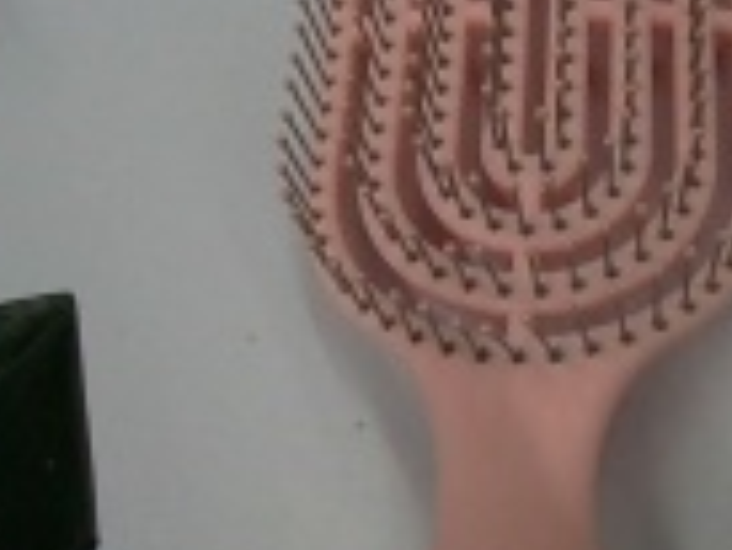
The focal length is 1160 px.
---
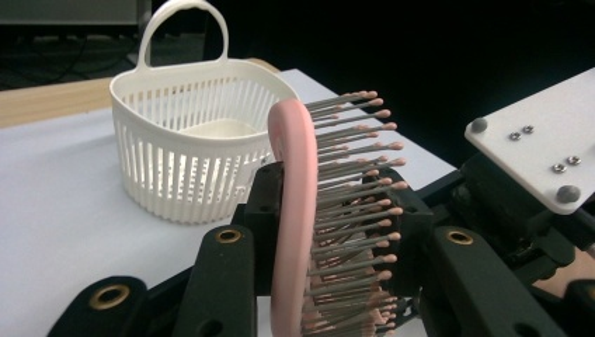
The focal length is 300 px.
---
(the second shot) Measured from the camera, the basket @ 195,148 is 20.7cm away.
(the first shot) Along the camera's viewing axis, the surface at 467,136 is 17.0cm out.
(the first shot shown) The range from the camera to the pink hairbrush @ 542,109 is 17.0cm.
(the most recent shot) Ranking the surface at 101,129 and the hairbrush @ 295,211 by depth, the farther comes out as the surface at 101,129.
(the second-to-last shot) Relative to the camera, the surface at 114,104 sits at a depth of 19.9cm.
